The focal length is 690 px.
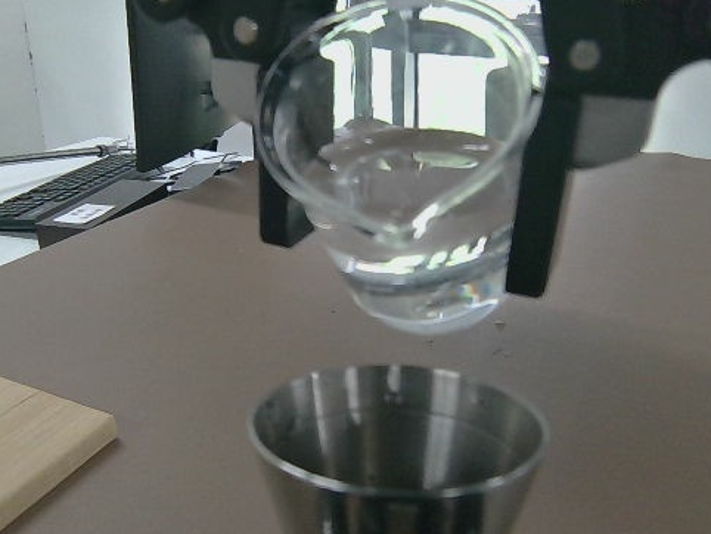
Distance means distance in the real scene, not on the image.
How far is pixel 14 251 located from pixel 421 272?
3.084ft

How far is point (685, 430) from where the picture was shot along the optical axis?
45.3 cm

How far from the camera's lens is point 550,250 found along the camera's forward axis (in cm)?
15.2

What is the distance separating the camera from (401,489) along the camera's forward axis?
0.123 m

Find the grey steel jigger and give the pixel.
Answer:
(400, 491)

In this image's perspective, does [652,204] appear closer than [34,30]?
Yes

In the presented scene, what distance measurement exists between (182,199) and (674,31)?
2.705ft

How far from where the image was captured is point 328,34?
5.68 inches

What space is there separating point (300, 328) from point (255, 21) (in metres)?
0.447

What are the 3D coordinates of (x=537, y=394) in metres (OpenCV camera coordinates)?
(0.128, 0.090, 0.488)

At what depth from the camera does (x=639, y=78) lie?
125 mm

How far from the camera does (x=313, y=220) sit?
15.8cm

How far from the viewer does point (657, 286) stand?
0.665 metres

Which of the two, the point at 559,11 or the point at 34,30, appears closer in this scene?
the point at 559,11

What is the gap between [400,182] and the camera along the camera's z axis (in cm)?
14.9

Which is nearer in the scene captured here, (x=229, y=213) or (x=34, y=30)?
(x=229, y=213)

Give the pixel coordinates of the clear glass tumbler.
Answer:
(401, 163)

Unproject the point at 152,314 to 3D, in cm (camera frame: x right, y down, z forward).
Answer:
(-17.6, 4.2, 58.8)
